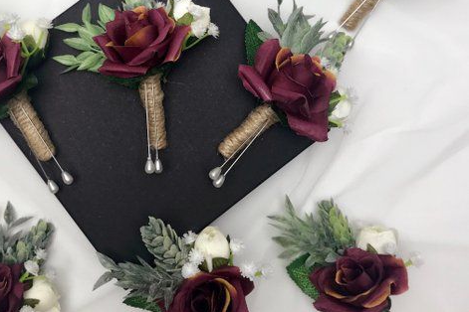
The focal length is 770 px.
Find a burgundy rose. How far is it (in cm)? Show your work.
Location: (292, 87)
Endpoints: (257, 52), (328, 123)
Size in pixels = sqrt((328 - 257)^2 + (123 - 52)^2) = 100 px
Physical size ≈ 6.2 cm
Depth = focal length * physical size / size in pixels = 770 * 6.2 / 100 = 47.7 cm
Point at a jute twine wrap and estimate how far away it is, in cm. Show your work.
Location: (154, 109)
Endpoints: (149, 76), (159, 148)
Size in pixels = sqrt((159 - 149)^2 + (148 - 76)^2) = 73 px
Physical size ≈ 4.7 cm
Depth = focal length * physical size / size in pixels = 770 * 4.7 / 73 = 49.6 cm
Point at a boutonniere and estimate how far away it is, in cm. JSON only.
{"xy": [0, 286], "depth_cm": 47.0}
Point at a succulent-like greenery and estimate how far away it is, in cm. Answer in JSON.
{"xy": [1, 242], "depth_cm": 49.8}
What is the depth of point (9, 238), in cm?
50.8
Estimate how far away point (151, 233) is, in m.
0.484
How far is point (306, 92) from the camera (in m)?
0.466
